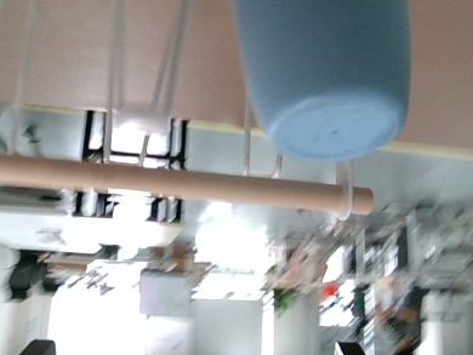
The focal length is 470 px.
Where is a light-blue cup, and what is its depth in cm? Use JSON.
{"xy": [322, 10], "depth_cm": 16.2}
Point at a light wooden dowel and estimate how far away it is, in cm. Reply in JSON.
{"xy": [91, 178], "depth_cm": 21.0}
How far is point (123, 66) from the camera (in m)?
0.47
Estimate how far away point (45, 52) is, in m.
0.45
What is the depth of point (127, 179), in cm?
21.3
